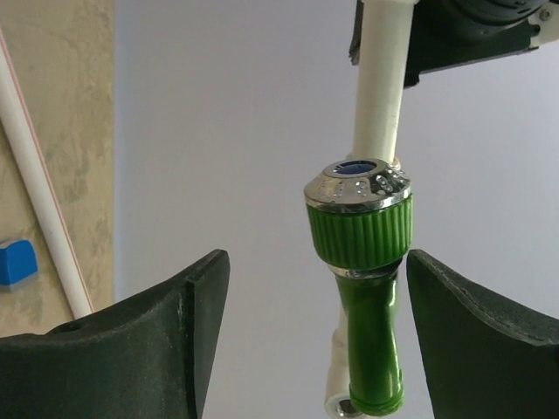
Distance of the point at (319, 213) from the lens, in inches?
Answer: Roughly 5.0 in
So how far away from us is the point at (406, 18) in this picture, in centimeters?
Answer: Roughly 18.5 cm
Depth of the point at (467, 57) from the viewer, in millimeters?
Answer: Roughly 205 mm
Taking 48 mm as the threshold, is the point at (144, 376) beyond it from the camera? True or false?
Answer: True
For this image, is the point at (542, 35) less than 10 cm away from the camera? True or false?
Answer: False
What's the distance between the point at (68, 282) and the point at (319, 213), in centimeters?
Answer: Roughly 51.2 cm
